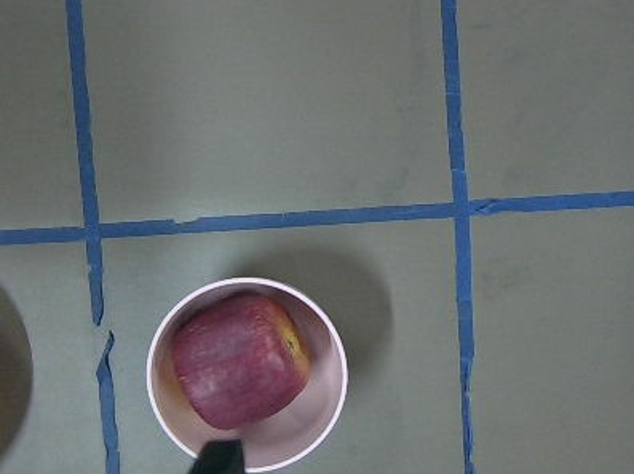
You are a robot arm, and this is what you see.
How wide does the hand have to open to take the apple? Answer: 7.5 centimetres
How far does the apple lie from the point of view of this shot? Answer: 43.4 centimetres
